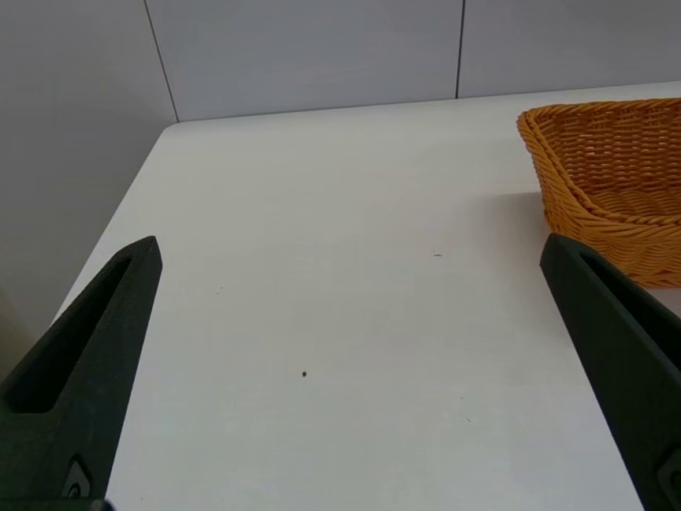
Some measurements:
> Please tell me the depth of pixel (289, 503) as seen from the camera. (in centimeters)
about 29.0 cm
> what is distance of the orange-tan basket at (677, 187) to the camera
(in centimeters)
about 49.7 cm
> Give me the range from the camera to pixel (650, 88). (in centimeters)
about 71.3 cm
